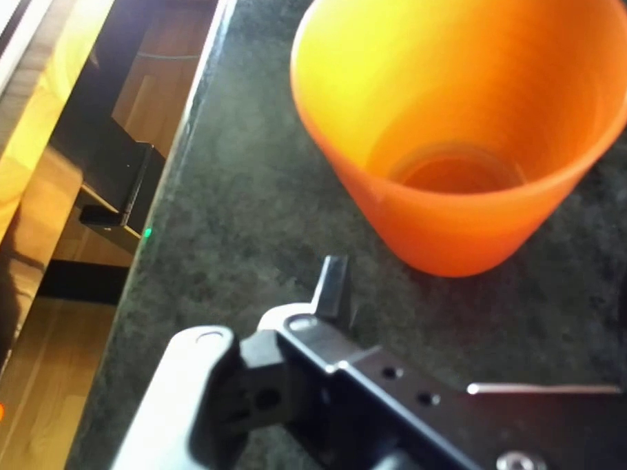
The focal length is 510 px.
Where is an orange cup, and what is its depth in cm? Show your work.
Pixel: (458, 232)
Edge pixels: (304, 125), (625, 125)
Span in the image = 625 - 304 = 321 px
Actual span ~ 6.6 cm
Distance = focal length * actual span / span in the image = 510 * 6.6 / 321 = 10.5 cm
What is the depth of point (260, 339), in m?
0.118
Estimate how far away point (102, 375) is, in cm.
17.7
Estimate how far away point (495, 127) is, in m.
0.182
